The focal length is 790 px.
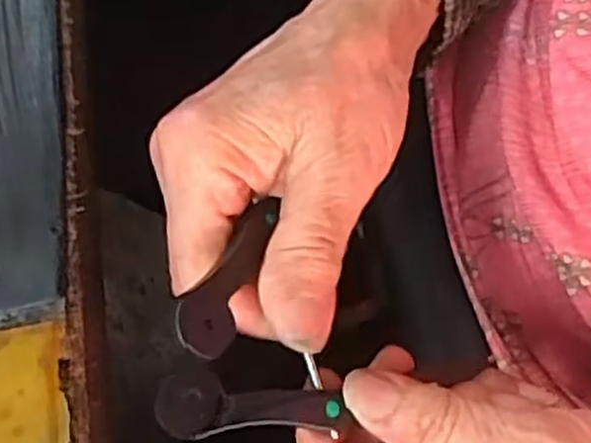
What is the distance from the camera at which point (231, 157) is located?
21.9cm

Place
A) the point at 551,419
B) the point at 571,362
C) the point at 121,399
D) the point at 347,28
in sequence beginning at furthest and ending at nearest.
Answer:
1. the point at 121,399
2. the point at 571,362
3. the point at 347,28
4. the point at 551,419

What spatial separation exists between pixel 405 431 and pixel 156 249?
0.727 meters

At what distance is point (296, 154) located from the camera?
22.3 cm

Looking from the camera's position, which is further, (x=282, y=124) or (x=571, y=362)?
(x=571, y=362)

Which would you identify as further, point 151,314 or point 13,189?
point 151,314

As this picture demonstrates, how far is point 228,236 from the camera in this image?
0.223 meters

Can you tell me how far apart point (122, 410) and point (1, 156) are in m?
0.668

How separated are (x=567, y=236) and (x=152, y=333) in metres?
0.688

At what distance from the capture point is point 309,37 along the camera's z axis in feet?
0.762

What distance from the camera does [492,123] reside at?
32.5 cm

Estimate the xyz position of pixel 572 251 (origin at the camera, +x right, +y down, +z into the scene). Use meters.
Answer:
(0.097, 0.011, 0.271)

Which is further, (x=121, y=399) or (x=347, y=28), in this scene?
(x=121, y=399)

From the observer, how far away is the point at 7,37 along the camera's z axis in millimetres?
250

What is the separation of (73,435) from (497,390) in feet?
0.419

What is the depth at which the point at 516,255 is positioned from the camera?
1.042 feet

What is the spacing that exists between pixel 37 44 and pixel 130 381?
0.670 metres

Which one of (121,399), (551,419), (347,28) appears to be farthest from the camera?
(121,399)

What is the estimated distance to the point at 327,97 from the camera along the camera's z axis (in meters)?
0.224

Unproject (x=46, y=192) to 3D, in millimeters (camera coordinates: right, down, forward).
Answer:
(-72, -8, 229)

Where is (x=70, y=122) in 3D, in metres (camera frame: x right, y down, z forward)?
(-0.069, -0.030, 0.244)

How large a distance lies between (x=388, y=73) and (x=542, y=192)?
0.297 feet

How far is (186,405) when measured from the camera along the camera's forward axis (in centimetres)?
20.8
